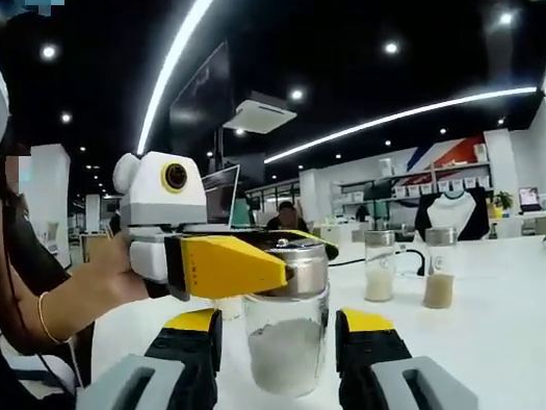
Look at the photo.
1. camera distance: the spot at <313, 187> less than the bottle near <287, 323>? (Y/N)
N
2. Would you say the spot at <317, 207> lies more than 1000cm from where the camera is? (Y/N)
N
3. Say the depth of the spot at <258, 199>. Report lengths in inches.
232.5in.
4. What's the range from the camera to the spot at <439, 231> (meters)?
I'd estimate 0.249m.
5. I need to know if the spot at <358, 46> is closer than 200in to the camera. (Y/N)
Y
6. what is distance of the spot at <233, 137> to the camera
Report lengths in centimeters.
Looks like 442.8cm.
